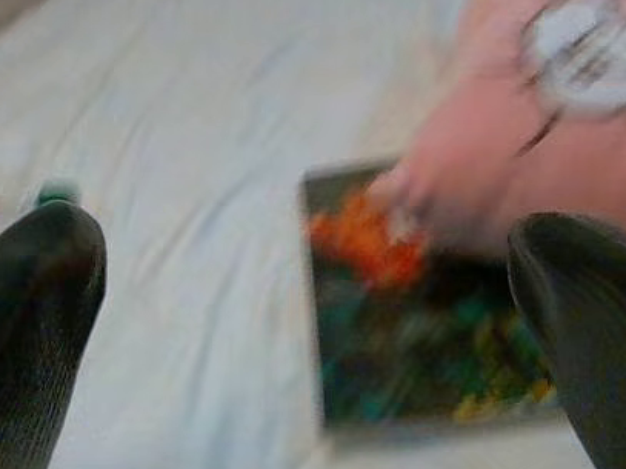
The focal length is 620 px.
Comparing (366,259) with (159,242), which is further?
(159,242)

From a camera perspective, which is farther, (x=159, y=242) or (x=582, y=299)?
(x=159, y=242)

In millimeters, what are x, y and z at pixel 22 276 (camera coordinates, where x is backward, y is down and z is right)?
(-71, 5, -34)

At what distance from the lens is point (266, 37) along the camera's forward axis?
0.72 metres

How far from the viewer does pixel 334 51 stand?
64.6 centimetres

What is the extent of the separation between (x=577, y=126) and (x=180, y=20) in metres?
0.67

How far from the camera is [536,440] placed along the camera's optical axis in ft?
0.97

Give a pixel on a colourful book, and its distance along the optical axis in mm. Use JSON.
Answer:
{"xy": [422, 319], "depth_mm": 341}

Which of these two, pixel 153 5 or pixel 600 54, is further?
pixel 153 5

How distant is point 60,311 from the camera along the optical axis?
0.08m

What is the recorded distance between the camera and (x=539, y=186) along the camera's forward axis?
289 millimetres

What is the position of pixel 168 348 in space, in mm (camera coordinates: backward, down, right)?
(-365, 66, -85)

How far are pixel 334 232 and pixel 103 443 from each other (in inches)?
7.18

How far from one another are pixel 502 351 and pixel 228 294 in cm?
16.2

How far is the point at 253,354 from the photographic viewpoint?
352mm

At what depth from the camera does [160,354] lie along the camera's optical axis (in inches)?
14.30

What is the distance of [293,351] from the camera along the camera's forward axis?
348 millimetres

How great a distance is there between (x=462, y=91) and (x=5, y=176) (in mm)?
440
